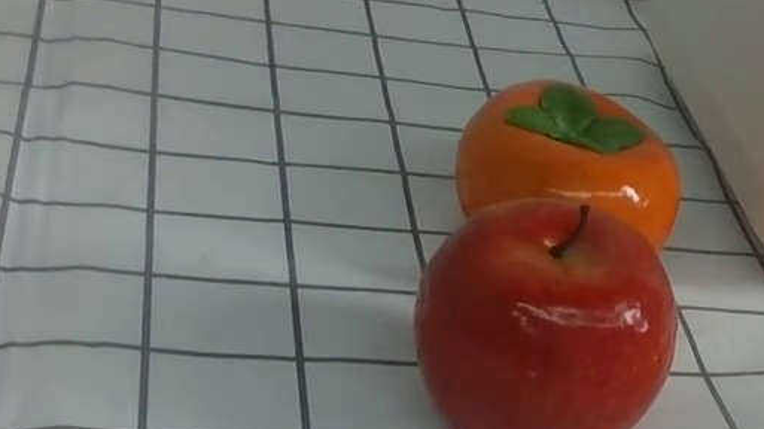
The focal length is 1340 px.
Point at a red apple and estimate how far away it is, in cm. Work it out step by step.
Pixel: (548, 304)
Edge pixels: (414, 332), (675, 332)
Apparent size = 675 − 414 = 261 px
Physical size ≈ 7.6 cm
Depth = focal length × physical size ÷ apparent size = 1340 × 7.6 ÷ 261 = 39.0 cm
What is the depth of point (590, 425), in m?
0.385
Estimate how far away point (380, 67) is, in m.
0.594
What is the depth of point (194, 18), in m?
0.586
